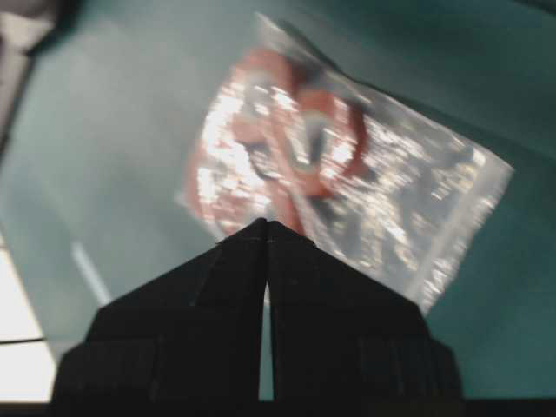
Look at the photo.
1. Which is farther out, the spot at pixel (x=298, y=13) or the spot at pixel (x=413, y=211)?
spot at pixel (x=298, y=13)
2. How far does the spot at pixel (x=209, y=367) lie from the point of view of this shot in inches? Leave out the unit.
3.2
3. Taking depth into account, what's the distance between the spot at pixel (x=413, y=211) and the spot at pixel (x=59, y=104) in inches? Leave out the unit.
17.2
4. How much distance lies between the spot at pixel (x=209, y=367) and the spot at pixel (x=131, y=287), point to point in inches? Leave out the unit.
15.4
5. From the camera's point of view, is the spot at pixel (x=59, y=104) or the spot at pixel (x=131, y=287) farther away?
spot at pixel (x=59, y=104)
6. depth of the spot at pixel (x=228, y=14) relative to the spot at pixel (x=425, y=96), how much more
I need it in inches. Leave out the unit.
4.6
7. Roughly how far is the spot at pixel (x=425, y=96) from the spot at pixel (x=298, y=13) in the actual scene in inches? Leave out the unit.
4.5
